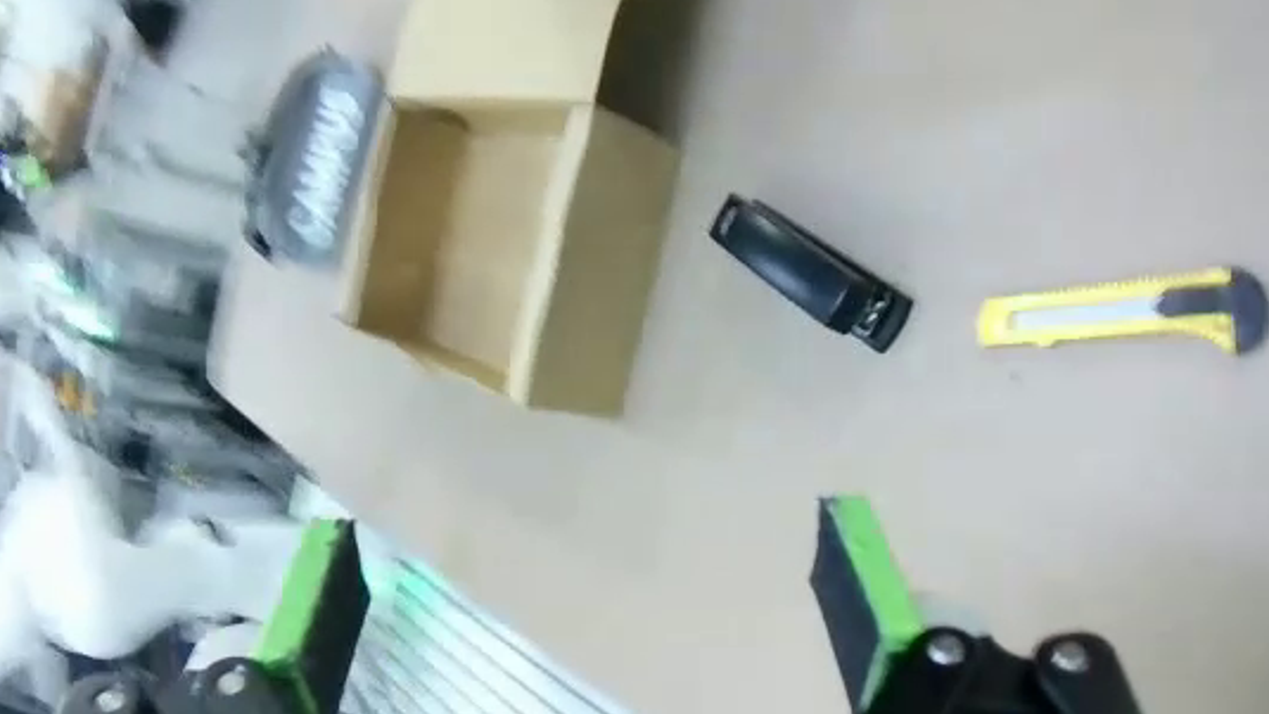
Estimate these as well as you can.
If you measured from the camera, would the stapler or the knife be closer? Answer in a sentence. Between the stapler and the knife, the one more in the foreground is the knife.
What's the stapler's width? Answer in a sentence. To fit around the stapler, the fingers should spread 3.2 cm.
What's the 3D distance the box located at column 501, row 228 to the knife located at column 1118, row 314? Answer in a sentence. The estimated distance from the knife to the box is 45.7 cm.
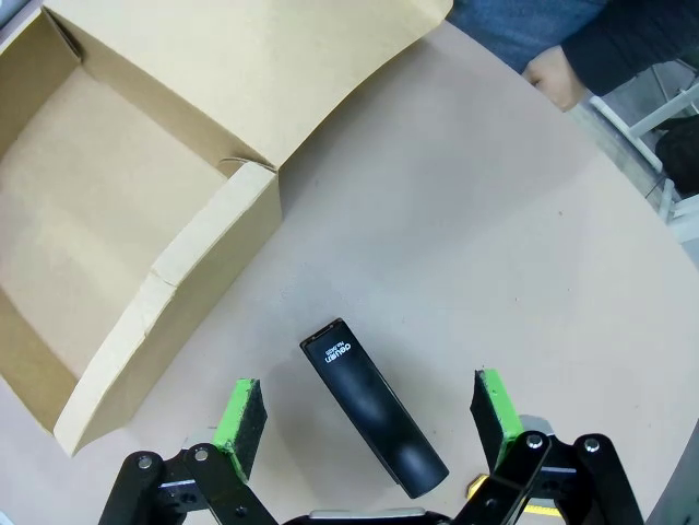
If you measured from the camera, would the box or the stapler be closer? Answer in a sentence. Between the box and the stapler, the one more in the foreground is the stapler.
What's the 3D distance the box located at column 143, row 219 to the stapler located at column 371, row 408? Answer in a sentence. The estimated distance from the stapler to the box is 19.8 cm.
